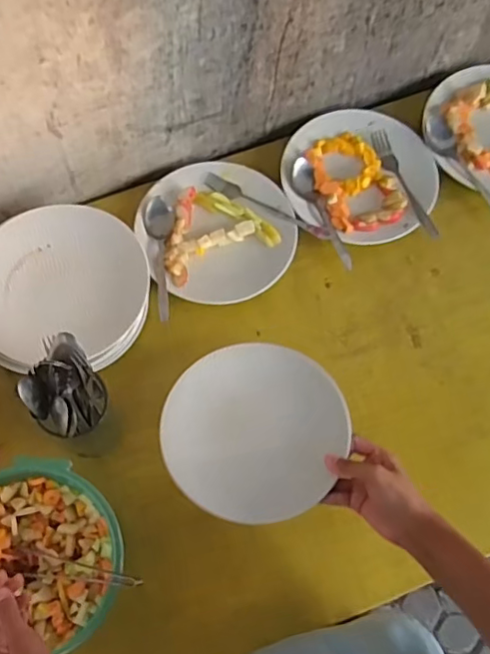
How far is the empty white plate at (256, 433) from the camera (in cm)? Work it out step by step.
Edge pixels: (159, 433), (352, 433)
Physical size: about 20.9 cm
Size in the image = 352 - 159 = 193 px
Focal length: about 560 px
Depth = focal length * physical size / size in the image = 560 * 20.9 / 193 = 60.6 cm
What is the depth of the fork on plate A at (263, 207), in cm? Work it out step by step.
Edge pixels: (205, 178), (327, 239)
Physical size: about 17.6 cm
Size in the image = sqrt((327 - 205)^2 + (239 - 178)^2) = 136 px
Depth = focal length * physical size / size in the image = 560 * 17.6 / 136 = 72.5 cm
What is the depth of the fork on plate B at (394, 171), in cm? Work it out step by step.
Edge pixels: (373, 130), (430, 236)
Physical size: about 15.7 cm
Size in the image = sqrt((430 - 373)^2 + (236 - 130)^2) = 120 px
Depth = focal length * physical size / size in the image = 560 * 15.7 / 120 = 73.3 cm
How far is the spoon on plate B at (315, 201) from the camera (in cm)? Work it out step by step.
Edge pixels: (297, 156), (346, 269)
Physical size: about 15.9 cm
Size in the image = sqrt((346 - 297)^2 + (269 - 156)^2) = 123 px
Depth = focal length * physical size / size in the image = 560 * 15.9 / 123 = 72.4 cm
